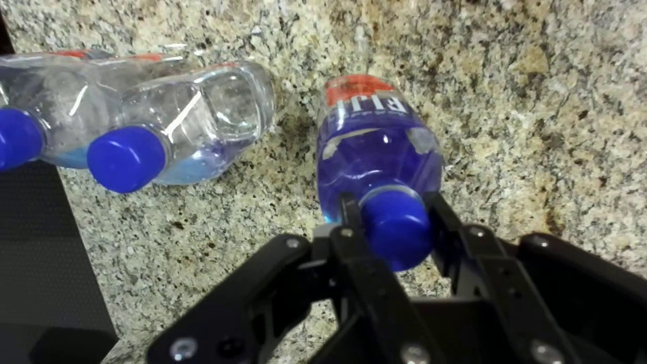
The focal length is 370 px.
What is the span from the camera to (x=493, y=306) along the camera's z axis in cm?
8.6

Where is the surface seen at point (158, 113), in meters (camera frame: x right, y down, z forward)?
(-0.089, -0.037, 0.198)

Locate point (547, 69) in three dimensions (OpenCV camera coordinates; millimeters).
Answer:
(177, -91, 296)

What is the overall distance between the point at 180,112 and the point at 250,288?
0.14 m

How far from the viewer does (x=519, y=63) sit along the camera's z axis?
0.30 m

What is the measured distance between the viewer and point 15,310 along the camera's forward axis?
6.019ft

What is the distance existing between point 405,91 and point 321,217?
14.8cm

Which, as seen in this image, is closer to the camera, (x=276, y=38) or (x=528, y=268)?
(x=528, y=268)

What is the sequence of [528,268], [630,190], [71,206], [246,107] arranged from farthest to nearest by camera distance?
[71,206], [630,190], [246,107], [528,268]

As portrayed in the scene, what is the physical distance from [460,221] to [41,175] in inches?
70.65

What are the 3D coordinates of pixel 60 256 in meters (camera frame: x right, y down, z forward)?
(-1.172, 0.323, 1.641)

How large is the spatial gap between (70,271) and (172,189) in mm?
1663

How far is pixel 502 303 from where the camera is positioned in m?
0.09

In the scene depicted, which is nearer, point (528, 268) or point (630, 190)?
point (528, 268)

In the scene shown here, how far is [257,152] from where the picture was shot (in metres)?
0.36

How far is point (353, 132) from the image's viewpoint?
18.4 centimetres

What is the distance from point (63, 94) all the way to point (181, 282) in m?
0.29

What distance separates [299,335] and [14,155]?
350 mm

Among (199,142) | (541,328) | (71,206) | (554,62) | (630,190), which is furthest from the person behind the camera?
(71,206)

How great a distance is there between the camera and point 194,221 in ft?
1.33

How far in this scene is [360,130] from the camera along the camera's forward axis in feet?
0.60

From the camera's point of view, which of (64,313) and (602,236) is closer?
(602,236)

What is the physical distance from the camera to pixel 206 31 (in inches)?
12.72
